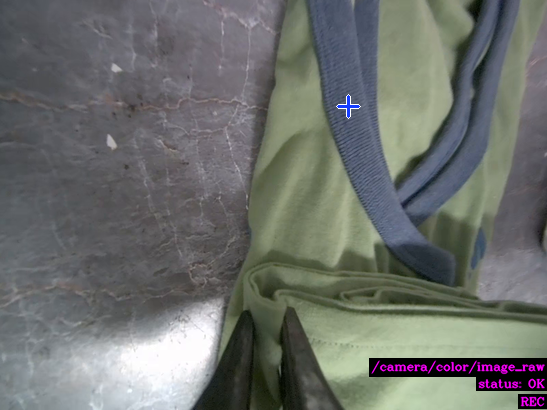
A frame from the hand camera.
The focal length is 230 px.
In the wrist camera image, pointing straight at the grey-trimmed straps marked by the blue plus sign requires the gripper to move up.
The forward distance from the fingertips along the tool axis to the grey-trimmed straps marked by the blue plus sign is 5 centimeters.
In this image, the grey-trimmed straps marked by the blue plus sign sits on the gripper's right.
